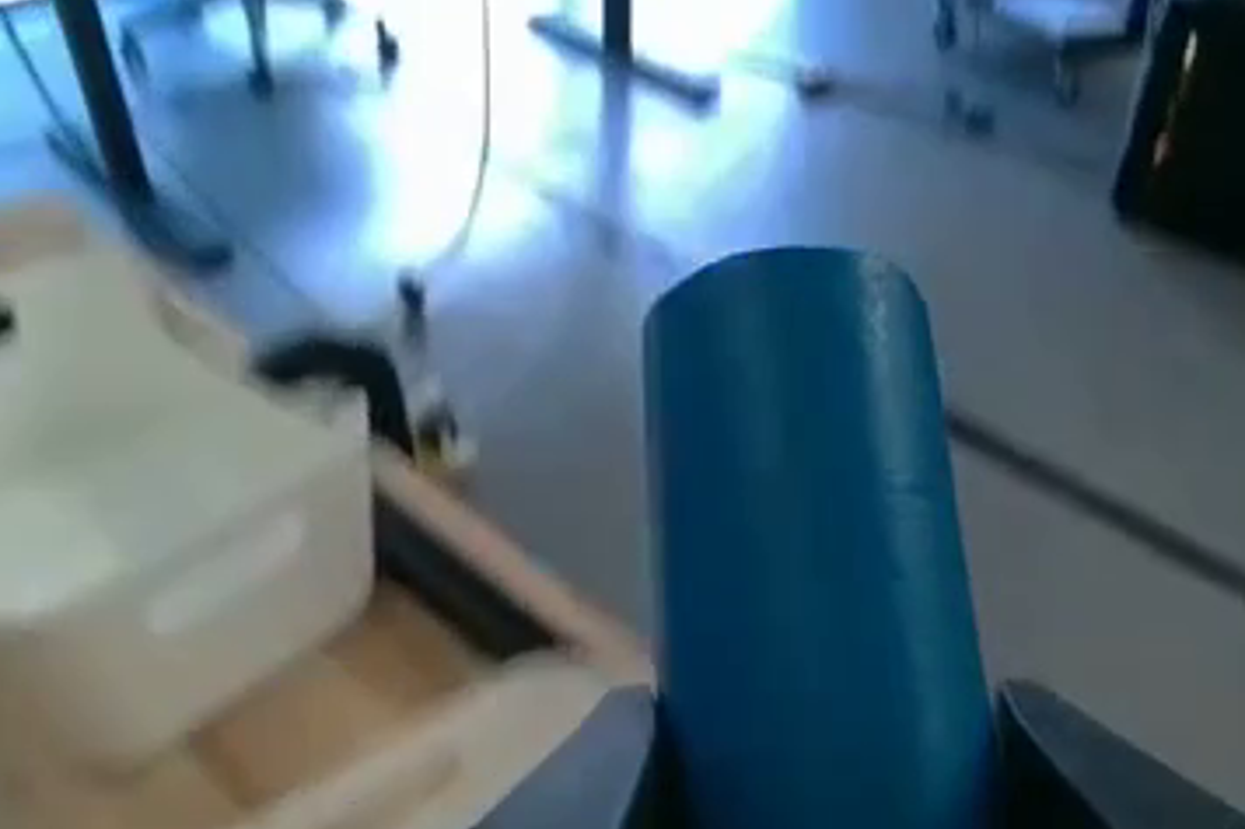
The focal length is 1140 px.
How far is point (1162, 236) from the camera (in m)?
2.598
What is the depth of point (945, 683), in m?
0.094
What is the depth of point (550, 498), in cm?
183.1
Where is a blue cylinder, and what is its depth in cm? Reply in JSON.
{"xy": [827, 732], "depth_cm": 9.1}
